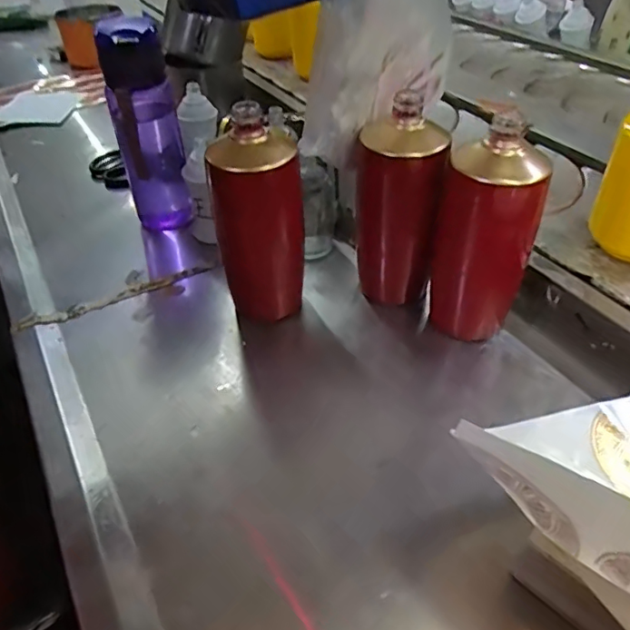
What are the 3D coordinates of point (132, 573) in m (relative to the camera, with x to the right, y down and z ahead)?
(-0.115, 0.164, 0.341)

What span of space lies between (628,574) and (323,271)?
417 millimetres

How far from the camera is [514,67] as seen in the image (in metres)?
0.914

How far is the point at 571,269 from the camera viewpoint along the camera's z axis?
53.4 centimetres

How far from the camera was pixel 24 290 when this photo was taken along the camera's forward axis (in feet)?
2.055

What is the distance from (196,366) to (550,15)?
0.943m

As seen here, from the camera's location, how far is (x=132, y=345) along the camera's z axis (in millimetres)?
564

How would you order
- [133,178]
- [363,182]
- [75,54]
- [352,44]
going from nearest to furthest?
[352,44], [363,182], [133,178], [75,54]

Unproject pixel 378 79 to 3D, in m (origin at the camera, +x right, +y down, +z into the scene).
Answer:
(0.054, -0.202, 0.460)

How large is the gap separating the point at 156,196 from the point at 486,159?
1.195 ft

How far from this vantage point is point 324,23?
0.413 meters

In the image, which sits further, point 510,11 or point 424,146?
point 510,11

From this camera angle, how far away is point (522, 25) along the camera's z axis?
3.328 ft

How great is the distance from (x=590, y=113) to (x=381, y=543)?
67.9cm

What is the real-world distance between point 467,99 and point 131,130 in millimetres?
465

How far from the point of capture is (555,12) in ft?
3.316

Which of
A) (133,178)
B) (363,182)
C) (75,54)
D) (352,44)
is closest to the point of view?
(352,44)

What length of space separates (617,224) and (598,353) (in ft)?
0.446

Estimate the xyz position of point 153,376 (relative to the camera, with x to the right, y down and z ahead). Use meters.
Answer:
(-0.176, 0.067, 0.587)

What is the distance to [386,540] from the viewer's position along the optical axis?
1.221 feet

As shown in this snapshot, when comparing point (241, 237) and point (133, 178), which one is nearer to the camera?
point (241, 237)

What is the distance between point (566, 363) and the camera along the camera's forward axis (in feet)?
1.687

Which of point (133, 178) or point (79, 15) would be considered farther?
point (79, 15)
